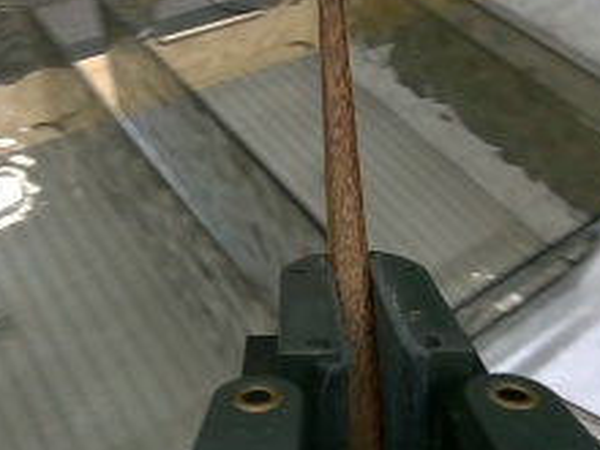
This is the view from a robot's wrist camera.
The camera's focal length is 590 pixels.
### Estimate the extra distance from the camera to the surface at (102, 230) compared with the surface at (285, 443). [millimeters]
243

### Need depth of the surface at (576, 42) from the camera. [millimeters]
464

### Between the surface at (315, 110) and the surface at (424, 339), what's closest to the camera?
surface at (424, 339)

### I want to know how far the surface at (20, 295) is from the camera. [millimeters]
273

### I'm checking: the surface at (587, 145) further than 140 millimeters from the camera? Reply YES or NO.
YES.

